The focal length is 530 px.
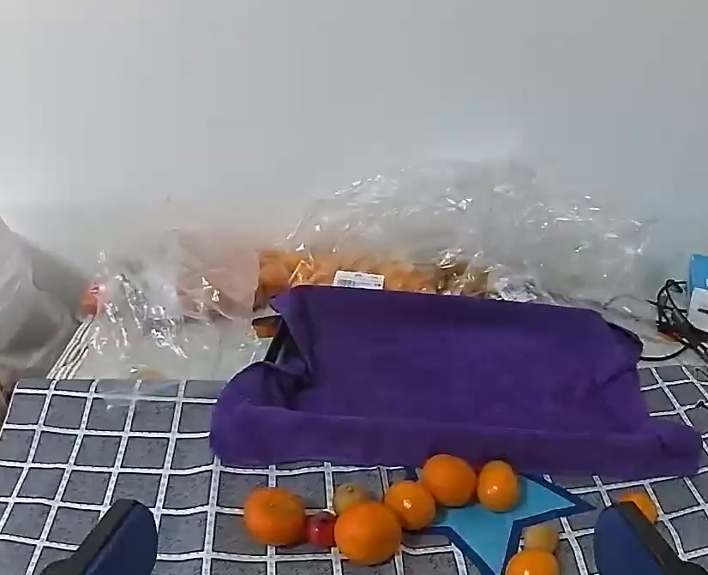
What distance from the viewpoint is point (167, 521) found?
1.075ft

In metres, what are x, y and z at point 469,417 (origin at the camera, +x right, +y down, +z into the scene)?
(0.097, 0.108, 0.424)

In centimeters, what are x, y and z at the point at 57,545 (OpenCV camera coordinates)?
(-21.2, 17.2, 29.3)

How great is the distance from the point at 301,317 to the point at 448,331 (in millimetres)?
153

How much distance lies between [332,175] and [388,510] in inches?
17.45

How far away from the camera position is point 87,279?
699 mm

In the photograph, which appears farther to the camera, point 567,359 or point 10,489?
point 567,359

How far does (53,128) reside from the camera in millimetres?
605

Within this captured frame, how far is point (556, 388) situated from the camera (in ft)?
1.507

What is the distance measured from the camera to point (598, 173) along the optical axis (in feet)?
2.115

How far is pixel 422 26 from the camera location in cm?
57.0

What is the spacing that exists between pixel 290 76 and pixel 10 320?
1.488 feet

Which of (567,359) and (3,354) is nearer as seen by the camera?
(567,359)

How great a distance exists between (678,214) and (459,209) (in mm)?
349

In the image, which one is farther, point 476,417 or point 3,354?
point 3,354

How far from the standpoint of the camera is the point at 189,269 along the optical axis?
0.528 meters

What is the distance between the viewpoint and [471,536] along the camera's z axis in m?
0.323

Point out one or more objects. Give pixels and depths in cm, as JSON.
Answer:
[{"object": "oranges", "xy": [369, 531], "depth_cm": 29.4}, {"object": "purple-towel tray", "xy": [454, 386], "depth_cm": 46.2}]
